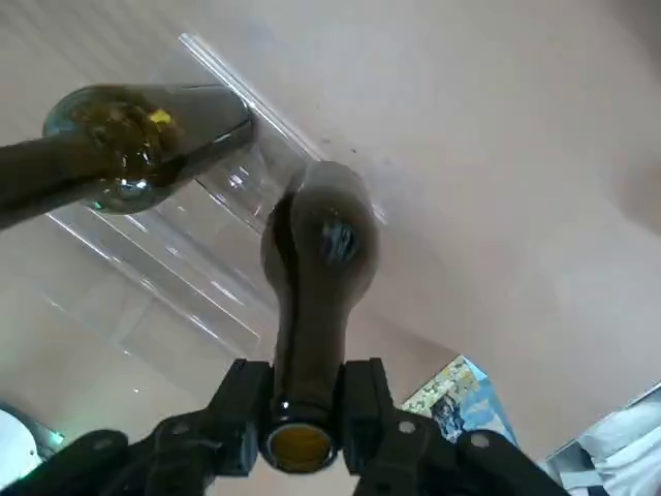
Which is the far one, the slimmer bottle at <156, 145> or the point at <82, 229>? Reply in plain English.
That would be the point at <82, 229>.
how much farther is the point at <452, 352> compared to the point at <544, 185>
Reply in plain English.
By about 0.084 m.
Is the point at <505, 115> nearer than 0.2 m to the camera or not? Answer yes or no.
no
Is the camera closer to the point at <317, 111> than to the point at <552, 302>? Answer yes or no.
yes
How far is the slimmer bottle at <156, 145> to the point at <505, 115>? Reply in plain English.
Looks like 0.375 m.
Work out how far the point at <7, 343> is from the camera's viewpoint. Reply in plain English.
0.541 m or so.
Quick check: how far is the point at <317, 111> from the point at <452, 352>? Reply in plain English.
They're about 0.365 m apart.
